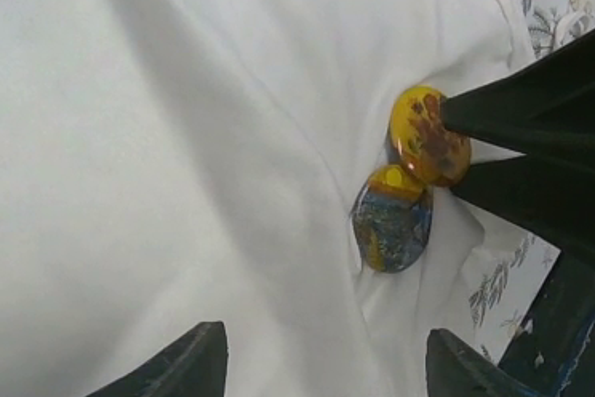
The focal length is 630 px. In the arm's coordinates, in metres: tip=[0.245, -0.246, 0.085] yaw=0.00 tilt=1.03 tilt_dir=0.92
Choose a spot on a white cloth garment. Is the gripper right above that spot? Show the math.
White cloth garment: at (71, 114)
Where the gripper would land: (176, 302)
Gap right in the image ≈ -0.032 m
Gap up in the image ≈ 0.055 m
Image right, in the arm's axes = (cos(yaw), sin(yaw)) = (cos(0.00), sin(0.00)) = (1.000, 0.000)
Image up, in the arm's axes = (-sin(yaw), cos(yaw)) = (0.000, 1.000)
Move = gap right × image right + gap up × image up = -0.032 × (1.000, 0.000) + 0.055 × (0.000, 1.000) = (-0.032, 0.055) m
Target = tip + move = (0.245, -0.246) + (-0.032, 0.055) = (0.213, -0.191) m
Distance to move = √((-0.032)² + 0.055²) = 0.064 m
Lined up (within 0.02 m)? 0.064 ≥ 0.02, so no
